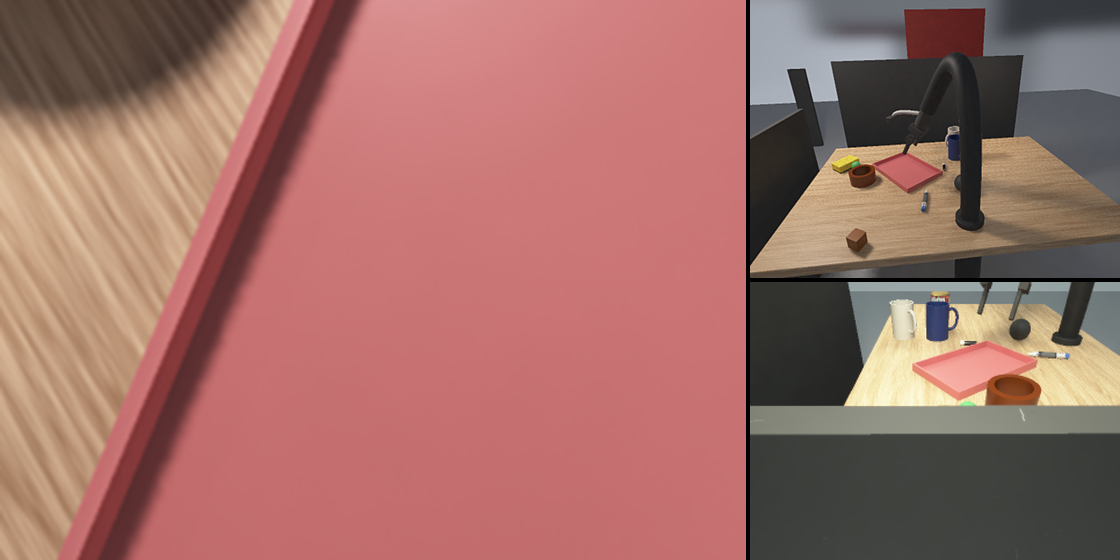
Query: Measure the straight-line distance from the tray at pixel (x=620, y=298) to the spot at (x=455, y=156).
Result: Approximately 5.0 centimetres
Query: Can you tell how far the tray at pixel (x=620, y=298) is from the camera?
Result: Approximately 23.2 centimetres
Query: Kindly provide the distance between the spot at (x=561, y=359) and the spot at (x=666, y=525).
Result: Approximately 4.6 centimetres
